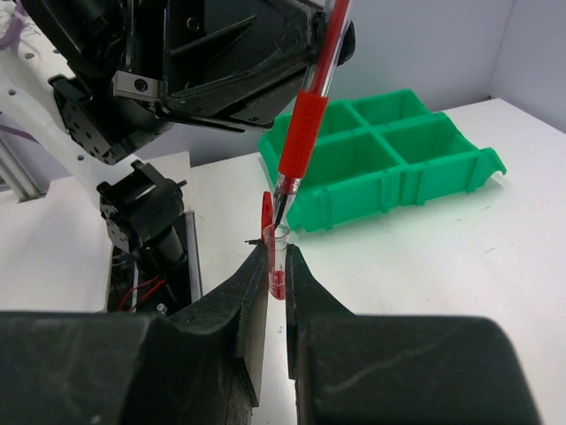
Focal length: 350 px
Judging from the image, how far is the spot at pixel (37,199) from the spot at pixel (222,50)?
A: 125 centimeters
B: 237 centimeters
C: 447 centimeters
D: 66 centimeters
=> D
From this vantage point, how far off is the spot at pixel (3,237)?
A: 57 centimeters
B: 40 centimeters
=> A
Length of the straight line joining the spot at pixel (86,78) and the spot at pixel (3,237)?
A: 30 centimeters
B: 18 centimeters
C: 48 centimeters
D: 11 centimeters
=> C
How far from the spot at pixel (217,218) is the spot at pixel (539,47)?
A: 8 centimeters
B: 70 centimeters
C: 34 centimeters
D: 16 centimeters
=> B
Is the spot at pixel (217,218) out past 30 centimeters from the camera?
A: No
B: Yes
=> B
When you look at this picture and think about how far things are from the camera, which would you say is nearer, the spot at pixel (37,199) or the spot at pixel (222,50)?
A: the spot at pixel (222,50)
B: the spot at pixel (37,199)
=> A
